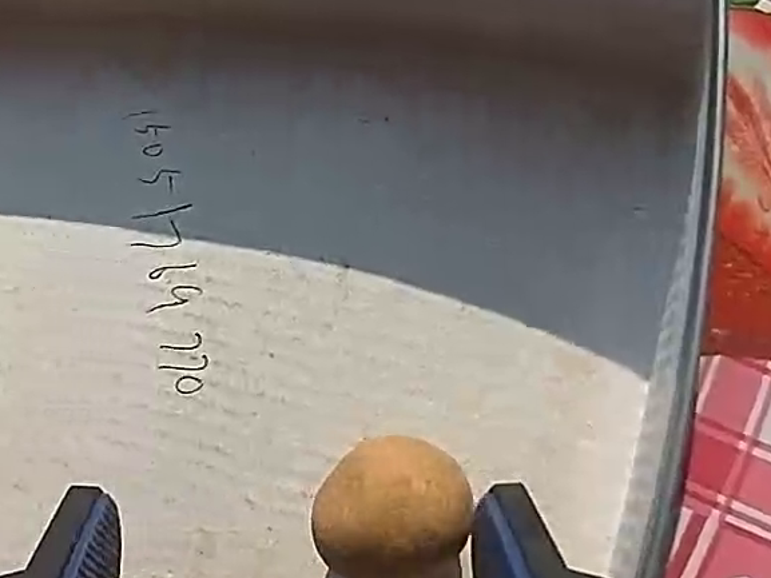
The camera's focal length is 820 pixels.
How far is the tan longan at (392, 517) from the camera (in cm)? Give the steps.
Actual size ≈ 2.1 cm
Opposite edges: (389, 435), (395, 571)
Size in the image = sqrt((395 - 389)^2 + (571 - 435)^2) = 136 px
Distance = focal length * actual size / size in the image = 820 * 2.1 / 136 = 12.7 cm
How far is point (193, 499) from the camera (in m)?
0.150
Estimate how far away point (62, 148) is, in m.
0.177
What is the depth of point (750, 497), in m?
0.126
